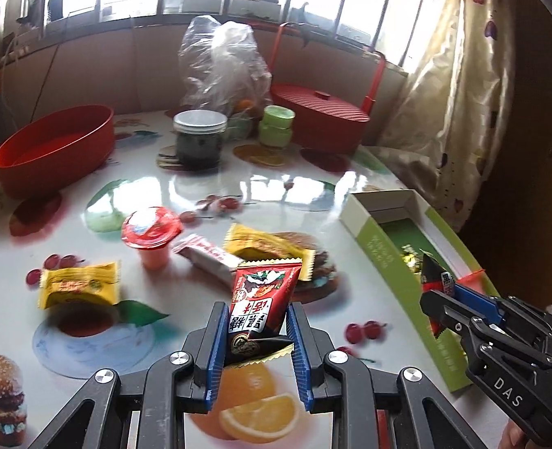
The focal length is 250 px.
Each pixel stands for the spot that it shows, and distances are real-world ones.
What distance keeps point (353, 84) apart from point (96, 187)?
669 mm

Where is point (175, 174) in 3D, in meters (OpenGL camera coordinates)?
(-0.126, 0.065, -0.298)

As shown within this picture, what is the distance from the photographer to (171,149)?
13.50 inches

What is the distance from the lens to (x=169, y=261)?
0.204m

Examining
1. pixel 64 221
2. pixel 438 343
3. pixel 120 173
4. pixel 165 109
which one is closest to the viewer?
pixel 438 343

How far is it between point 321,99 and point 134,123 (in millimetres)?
365

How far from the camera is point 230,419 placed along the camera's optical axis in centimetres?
12.5

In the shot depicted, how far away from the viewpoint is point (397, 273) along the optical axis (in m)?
0.230

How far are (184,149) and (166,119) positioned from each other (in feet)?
0.597

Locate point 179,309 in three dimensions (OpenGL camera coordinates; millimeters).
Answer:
(-74, -65, -175)

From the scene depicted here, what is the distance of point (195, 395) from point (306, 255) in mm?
185

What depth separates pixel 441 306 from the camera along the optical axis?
0.444 feet

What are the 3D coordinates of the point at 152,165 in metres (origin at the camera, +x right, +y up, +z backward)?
(-0.165, 0.084, -0.305)

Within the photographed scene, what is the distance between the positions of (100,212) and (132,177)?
0.071 metres

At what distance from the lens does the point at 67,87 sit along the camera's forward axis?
0.339m

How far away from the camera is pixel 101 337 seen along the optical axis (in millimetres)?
139

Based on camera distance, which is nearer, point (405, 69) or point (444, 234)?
point (444, 234)

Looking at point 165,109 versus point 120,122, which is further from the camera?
point 165,109

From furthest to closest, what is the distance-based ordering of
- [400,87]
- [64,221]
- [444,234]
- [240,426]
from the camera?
[400,87] > [444,234] > [64,221] > [240,426]

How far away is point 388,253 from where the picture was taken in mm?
238

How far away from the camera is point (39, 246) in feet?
0.561

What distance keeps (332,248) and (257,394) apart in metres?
0.167

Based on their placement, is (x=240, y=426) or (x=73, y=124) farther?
(x=73, y=124)
